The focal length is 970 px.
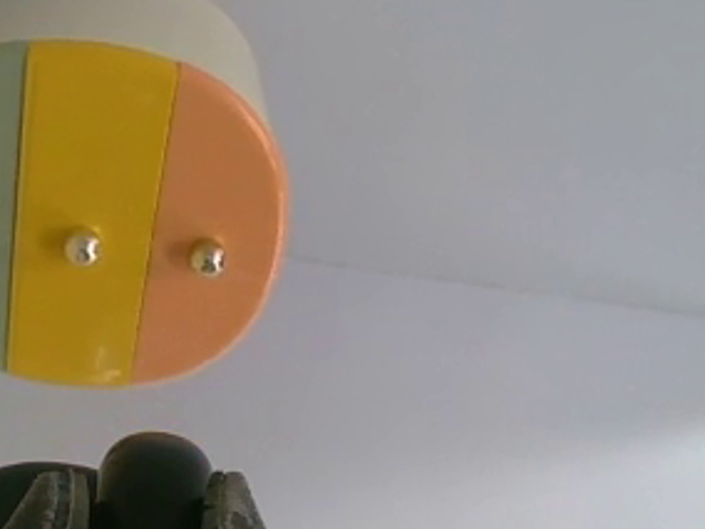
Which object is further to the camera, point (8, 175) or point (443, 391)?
point (443, 391)

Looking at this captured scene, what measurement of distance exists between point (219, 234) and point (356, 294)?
516mm

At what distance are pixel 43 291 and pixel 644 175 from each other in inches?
23.27

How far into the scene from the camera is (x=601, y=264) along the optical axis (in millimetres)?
1085

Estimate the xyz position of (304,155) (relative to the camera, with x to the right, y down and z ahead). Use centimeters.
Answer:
(-4.7, -9.9, 89.7)

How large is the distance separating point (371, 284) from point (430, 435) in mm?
179

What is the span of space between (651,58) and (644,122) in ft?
0.270

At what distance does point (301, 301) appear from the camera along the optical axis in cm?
104.7

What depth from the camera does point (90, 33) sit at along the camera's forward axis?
513 millimetres

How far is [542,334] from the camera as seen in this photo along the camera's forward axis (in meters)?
1.132

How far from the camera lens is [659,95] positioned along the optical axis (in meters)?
0.839

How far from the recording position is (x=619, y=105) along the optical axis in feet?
2.781

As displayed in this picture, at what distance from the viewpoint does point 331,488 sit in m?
0.963

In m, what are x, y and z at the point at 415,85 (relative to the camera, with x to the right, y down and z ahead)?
(0.049, -0.145, 0.818)

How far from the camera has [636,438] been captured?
1.110 metres

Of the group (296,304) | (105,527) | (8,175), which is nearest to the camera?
(105,527)

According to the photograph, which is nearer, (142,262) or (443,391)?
(142,262)

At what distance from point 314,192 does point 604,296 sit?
39.1cm

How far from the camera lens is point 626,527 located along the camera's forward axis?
3.479 feet

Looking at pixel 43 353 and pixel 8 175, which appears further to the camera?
pixel 43 353

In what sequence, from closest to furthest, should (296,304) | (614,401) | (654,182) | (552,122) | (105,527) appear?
(105,527), (552,122), (654,182), (296,304), (614,401)

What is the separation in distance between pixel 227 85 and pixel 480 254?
0.579 m

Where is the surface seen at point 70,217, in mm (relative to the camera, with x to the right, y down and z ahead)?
(-162, -27, 543)
